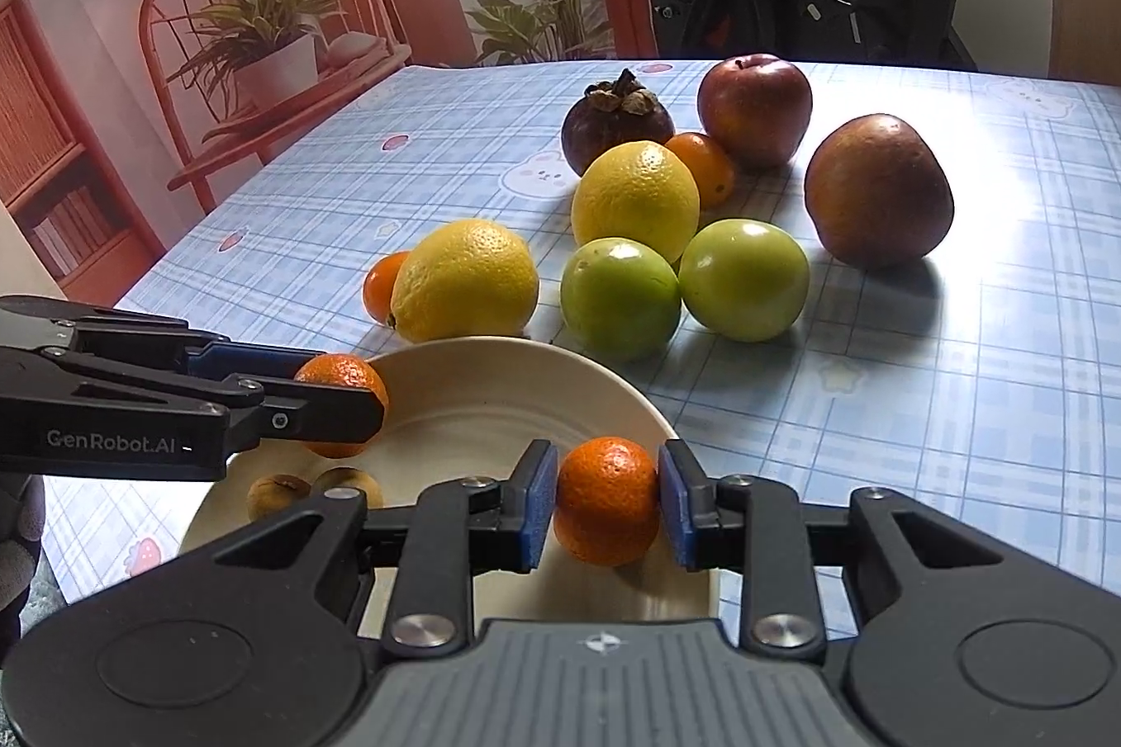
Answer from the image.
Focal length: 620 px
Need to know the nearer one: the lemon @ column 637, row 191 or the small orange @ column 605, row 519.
the small orange
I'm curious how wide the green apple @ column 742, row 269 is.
1.9 in
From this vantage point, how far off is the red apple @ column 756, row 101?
11.4 in
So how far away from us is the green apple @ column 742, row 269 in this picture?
8.5 in
